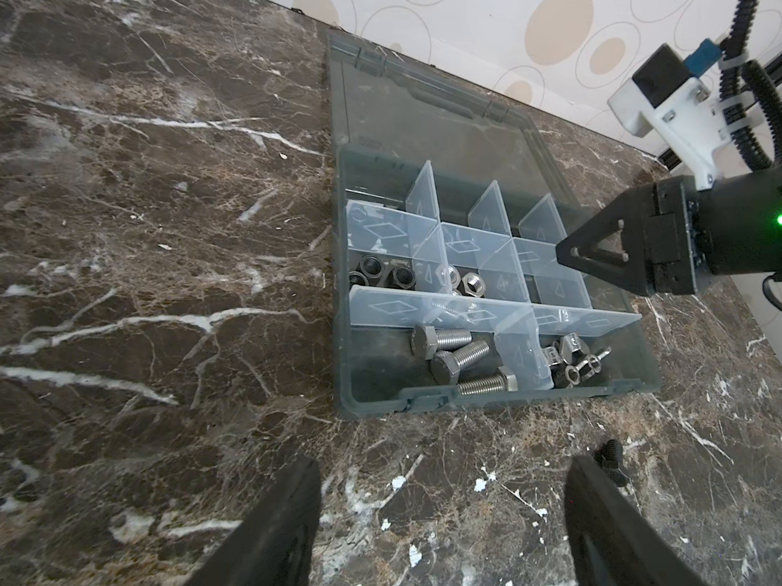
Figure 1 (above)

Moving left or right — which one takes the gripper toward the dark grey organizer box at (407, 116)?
Left

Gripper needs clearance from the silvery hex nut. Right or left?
Left

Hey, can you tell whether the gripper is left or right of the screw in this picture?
Left

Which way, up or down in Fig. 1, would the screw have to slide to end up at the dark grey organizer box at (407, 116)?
Up

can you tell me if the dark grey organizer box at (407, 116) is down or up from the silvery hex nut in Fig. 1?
Up

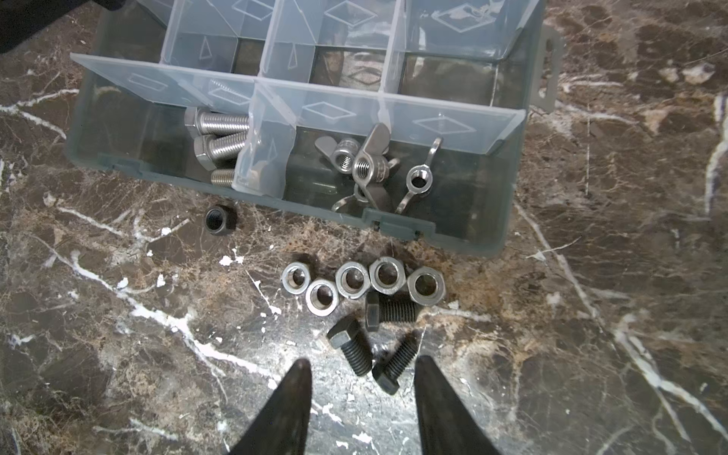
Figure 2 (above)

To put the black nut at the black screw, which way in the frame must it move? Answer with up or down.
Down

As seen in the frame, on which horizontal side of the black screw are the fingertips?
Left

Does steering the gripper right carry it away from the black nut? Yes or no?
Yes

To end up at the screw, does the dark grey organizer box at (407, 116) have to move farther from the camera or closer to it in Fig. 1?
Closer

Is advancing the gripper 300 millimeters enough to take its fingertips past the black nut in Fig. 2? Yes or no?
Yes

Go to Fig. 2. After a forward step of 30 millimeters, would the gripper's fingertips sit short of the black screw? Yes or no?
Yes

